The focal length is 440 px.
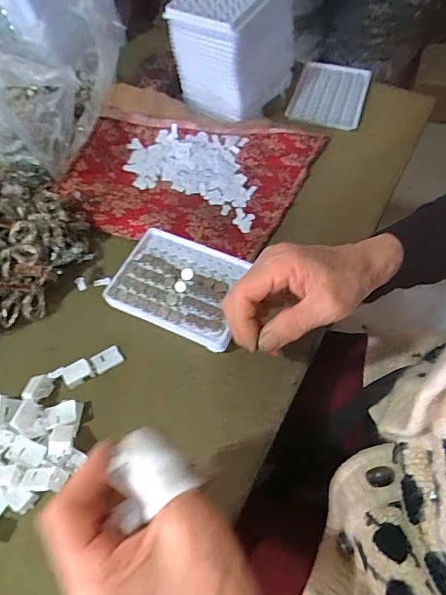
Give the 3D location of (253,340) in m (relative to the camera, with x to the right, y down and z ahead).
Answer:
(0.022, 0.031, 0.320)

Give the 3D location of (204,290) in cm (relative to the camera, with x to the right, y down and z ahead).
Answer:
(-1.8, -0.7, 42.6)

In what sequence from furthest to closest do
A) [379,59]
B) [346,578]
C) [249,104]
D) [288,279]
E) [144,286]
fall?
[379,59] > [249,104] > [144,286] > [346,578] > [288,279]

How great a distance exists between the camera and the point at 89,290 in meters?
0.471

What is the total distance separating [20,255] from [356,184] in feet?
1.302

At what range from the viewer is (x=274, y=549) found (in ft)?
1.237

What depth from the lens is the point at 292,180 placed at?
0.536m

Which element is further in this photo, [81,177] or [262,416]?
[81,177]

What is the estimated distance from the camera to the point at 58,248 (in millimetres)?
457

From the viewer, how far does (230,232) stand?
0.493 m

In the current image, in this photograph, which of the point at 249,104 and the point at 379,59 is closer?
the point at 249,104

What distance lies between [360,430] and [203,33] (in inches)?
18.49

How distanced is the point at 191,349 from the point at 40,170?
29.4cm

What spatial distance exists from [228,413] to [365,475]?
127mm

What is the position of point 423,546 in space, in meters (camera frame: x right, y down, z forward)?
(0.132, 0.164, 0.278)

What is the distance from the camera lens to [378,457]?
1.200 ft

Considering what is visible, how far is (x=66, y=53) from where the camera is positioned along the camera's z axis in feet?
2.079

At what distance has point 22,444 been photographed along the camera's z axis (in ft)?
1.195

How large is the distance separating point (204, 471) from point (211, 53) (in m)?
0.462

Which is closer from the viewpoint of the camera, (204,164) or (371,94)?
(204,164)

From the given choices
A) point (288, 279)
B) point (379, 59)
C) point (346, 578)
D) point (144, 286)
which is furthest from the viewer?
point (379, 59)

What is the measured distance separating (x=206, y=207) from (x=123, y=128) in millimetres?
165

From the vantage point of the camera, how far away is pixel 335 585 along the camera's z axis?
1.149ft
